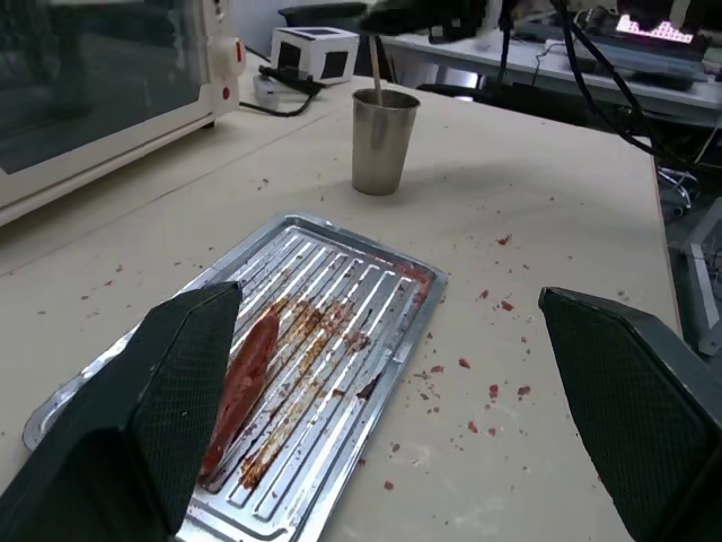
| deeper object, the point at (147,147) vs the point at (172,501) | The point at (147,147). |
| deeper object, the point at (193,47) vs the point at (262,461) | The point at (193,47). |
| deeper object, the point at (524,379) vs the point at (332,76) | The point at (332,76). |
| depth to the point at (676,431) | 6.2cm. |
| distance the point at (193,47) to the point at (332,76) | 31.7cm. |
